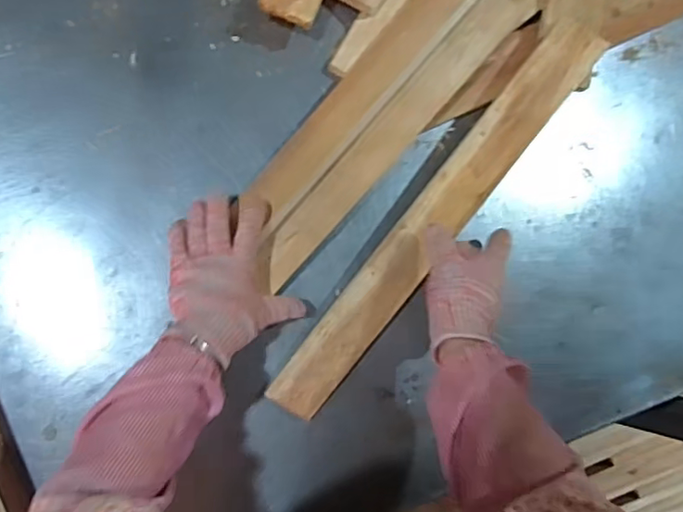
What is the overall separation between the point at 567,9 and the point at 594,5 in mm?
30

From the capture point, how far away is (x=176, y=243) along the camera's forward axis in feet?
1.823

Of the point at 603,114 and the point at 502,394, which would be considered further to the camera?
the point at 603,114

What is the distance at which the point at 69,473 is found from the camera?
0.364m

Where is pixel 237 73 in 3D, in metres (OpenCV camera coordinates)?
(-0.121, -0.202, 0.643)

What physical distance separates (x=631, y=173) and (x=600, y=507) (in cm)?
44.1

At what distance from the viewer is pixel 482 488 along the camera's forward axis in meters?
0.452

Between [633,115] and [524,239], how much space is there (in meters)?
0.189

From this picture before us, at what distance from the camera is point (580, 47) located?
65.8 cm

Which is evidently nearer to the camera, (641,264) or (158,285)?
(158,285)

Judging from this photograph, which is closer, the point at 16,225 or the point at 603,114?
the point at 16,225

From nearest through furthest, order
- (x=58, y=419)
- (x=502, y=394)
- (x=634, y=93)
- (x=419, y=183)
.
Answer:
(x=502, y=394) → (x=58, y=419) → (x=419, y=183) → (x=634, y=93)

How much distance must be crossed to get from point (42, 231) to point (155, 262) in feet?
0.417

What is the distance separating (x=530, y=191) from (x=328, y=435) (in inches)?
14.47

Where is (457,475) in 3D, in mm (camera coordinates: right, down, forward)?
(100, 195, 484)

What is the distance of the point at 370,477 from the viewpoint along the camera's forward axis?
2.000ft

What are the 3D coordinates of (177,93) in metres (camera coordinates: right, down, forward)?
(-0.186, -0.179, 0.622)

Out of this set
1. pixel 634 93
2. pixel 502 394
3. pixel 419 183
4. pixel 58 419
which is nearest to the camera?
pixel 502 394

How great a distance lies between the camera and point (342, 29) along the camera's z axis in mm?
665

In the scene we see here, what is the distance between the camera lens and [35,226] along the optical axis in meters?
0.567

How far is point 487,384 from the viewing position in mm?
497

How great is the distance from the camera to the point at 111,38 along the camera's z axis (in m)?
0.607

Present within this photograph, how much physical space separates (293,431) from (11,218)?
0.392m
